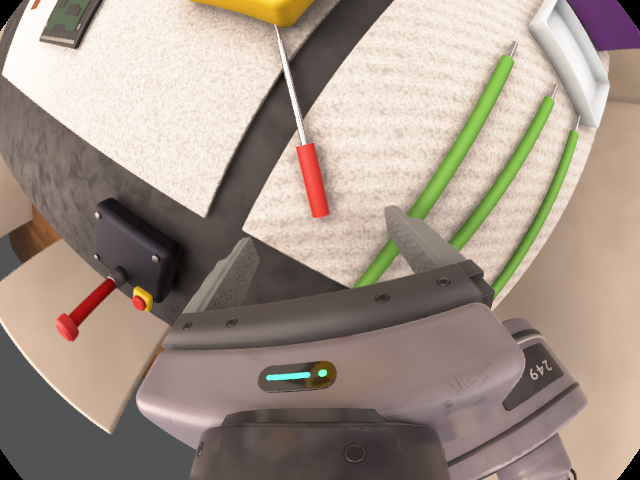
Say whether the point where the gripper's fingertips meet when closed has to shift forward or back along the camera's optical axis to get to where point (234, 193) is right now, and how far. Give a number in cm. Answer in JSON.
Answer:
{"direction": "forward", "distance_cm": 2.6}

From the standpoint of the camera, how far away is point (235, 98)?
0.168 meters

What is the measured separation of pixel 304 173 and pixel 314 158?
15mm

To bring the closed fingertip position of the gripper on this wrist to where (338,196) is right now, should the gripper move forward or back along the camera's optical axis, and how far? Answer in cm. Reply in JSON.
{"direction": "forward", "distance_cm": 2.0}

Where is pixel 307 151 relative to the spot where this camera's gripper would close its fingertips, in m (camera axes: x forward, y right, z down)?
(-0.011, -0.009, -0.067)

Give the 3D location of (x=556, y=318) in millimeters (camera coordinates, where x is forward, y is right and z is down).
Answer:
(593, 1059, 352)

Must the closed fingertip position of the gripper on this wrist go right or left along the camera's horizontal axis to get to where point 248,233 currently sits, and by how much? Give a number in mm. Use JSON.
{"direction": "left", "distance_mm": 70}

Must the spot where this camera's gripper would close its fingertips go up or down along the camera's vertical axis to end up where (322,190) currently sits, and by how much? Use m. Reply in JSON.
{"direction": "up", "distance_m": 0.038}

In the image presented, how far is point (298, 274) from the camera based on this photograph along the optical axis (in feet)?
0.815

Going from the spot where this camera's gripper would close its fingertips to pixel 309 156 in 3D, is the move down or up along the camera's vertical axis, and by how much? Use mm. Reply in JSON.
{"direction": "up", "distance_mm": 63}

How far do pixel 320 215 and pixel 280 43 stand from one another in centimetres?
15.6

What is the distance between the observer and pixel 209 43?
142 millimetres

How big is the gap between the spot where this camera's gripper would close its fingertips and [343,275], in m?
0.073

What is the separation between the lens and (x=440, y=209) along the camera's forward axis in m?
0.210

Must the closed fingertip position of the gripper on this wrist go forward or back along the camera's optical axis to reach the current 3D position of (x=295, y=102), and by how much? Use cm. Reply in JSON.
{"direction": "back", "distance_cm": 2.4}

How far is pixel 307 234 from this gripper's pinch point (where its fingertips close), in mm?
37

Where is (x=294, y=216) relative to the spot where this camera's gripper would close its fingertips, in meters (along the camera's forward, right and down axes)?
(0.028, -0.023, -0.018)

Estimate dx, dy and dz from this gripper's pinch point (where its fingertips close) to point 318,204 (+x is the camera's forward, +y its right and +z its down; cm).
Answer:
(0.7, -0.1, -2.6)

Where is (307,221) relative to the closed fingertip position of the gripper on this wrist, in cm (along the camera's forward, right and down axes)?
(3.0, -1.1, -1.3)
